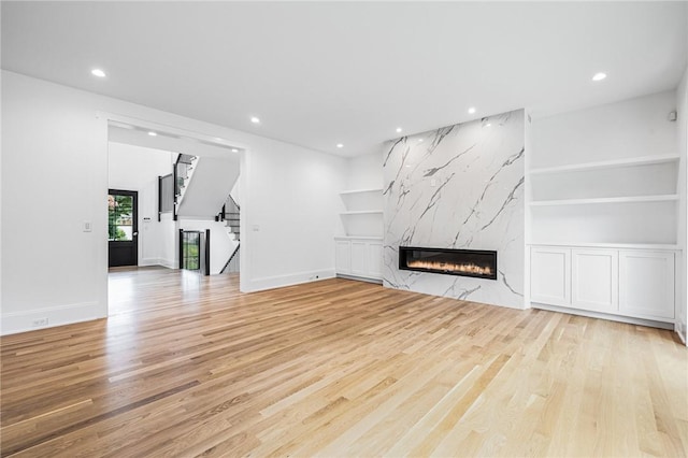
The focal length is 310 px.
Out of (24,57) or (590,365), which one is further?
(24,57)

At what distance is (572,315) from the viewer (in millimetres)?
3992

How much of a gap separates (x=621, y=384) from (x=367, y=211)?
192 inches

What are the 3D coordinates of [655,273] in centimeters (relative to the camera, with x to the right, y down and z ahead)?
(350, 50, 348)

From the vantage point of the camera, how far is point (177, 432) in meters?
1.67

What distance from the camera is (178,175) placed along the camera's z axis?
8547 millimetres

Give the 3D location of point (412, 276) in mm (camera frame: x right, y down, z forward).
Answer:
(1206, 845, 5461)

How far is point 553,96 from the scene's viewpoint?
385 cm

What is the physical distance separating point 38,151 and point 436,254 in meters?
5.42

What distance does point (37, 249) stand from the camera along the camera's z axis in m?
3.42

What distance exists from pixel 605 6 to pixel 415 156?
10.7ft

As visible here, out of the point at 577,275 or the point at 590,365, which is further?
the point at 577,275

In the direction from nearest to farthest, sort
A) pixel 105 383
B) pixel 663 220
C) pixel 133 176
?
1. pixel 105 383
2. pixel 663 220
3. pixel 133 176

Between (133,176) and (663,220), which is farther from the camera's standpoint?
(133,176)

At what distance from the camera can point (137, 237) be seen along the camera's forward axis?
9320mm

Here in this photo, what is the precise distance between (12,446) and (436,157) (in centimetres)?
536

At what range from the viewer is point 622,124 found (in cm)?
400

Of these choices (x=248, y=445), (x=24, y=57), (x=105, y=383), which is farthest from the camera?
(x=24, y=57)

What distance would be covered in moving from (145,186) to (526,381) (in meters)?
10.8

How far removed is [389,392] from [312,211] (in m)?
4.85

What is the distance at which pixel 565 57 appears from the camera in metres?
2.97

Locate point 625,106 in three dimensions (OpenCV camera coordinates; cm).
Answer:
(363, -158, 399)

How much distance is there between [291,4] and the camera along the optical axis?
2271mm
